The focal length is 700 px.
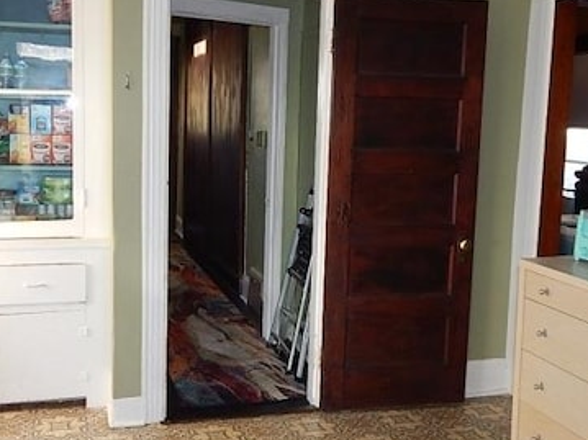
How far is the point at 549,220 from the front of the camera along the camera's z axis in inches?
150

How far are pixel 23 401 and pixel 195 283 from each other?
2854 millimetres

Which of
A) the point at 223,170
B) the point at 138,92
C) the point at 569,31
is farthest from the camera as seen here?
the point at 223,170

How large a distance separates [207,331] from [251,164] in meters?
1.33

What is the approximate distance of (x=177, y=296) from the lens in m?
5.71

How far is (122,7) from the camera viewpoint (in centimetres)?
303

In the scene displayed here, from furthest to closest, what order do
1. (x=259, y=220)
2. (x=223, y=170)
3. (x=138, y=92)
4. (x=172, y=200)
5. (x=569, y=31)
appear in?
1. (x=172, y=200)
2. (x=223, y=170)
3. (x=259, y=220)
4. (x=569, y=31)
5. (x=138, y=92)

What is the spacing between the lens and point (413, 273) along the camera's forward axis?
360 cm

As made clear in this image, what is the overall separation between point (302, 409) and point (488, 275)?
1.25m

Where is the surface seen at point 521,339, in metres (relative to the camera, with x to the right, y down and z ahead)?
(0.75, 0.39, 2.37)

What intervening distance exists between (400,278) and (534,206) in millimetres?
866

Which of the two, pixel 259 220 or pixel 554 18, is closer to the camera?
pixel 554 18

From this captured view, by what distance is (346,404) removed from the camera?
11.8 ft

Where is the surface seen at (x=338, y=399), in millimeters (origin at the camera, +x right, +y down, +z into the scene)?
(219, 908, 3572)

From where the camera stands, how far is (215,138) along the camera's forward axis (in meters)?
6.60

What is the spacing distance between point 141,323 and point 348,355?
41.4 inches

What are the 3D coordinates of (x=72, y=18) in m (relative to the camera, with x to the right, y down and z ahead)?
(-1.06, -0.97, 3.25)

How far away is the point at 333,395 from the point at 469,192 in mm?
1235

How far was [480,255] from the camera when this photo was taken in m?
3.85

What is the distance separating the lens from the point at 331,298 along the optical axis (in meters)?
3.51

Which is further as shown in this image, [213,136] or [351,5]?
[213,136]

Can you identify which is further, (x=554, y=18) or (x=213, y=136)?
(x=213, y=136)

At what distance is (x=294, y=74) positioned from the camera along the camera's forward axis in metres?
4.52
